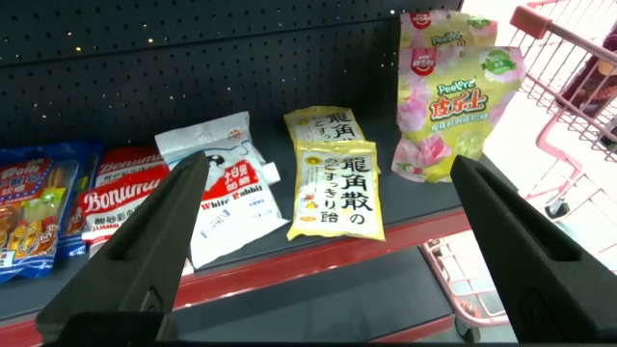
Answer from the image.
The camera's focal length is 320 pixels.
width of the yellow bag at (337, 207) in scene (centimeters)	12.0
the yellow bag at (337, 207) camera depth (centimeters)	45.0
